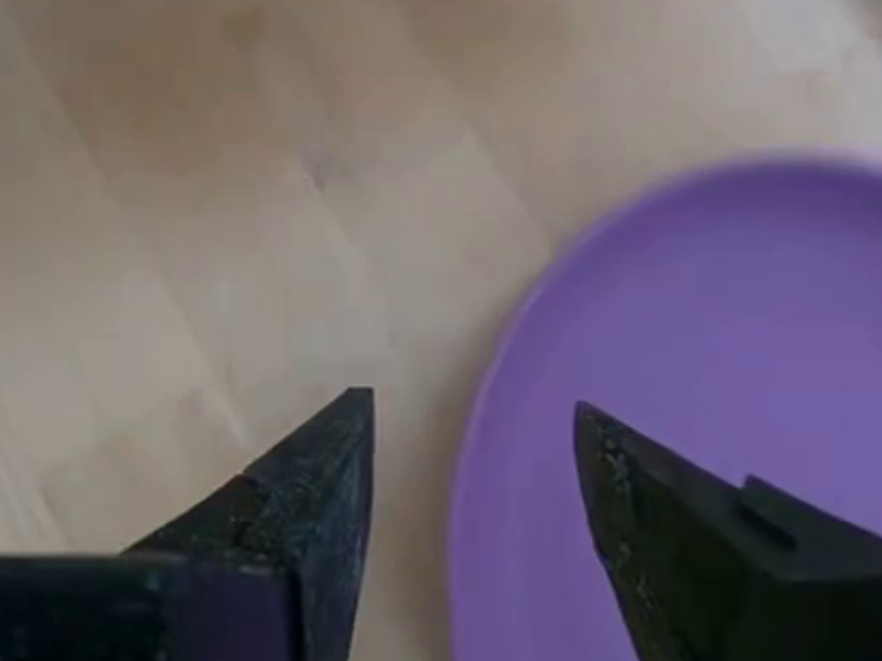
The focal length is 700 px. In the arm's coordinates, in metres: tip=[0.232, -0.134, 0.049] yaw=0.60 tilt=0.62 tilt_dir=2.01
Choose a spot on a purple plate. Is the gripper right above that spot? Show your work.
Purple plate: at (797, 312)
Where the gripper would land: (412, 434)
Gap right in the image ≈ 0.108 m
Gap up in the image ≈ 0.034 m
Image right, in the arm's axes = (cos(yaw), sin(yaw)) = (cos(0.60), sin(0.60)) = (0.825, 0.565)
Image up, in the arm's axes = (-sin(yaw), cos(yaw)) = (-0.565, 0.825)
Move = gap right × image right + gap up × image up = 0.108 × (0.825, 0.565) + 0.034 × (-0.565, 0.825) = (0.070, 0.089) m
Target = tip + move = (0.232, -0.134) + (0.070, 0.089) = (0.302, -0.045) m
Length of the move = √(0.070² + 0.089²) = 0.113 m
Lined up (within 0.02 m)? 0.113 ≥ 0.02, so no
